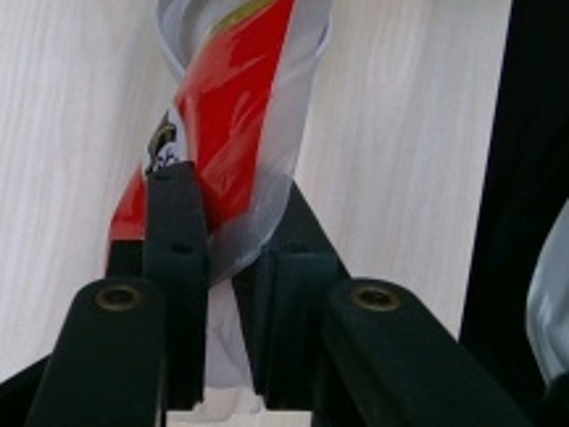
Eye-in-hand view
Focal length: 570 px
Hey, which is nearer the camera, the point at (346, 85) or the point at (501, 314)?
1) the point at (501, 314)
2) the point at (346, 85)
2)
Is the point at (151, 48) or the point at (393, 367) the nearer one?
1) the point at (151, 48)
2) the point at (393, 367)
2)
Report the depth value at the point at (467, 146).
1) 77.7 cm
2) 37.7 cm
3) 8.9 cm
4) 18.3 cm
2)
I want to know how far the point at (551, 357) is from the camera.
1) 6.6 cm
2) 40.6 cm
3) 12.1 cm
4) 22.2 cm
2)
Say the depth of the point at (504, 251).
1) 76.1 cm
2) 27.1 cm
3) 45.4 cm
3)
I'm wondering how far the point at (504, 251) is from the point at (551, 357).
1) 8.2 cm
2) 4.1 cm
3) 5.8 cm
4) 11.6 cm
1)
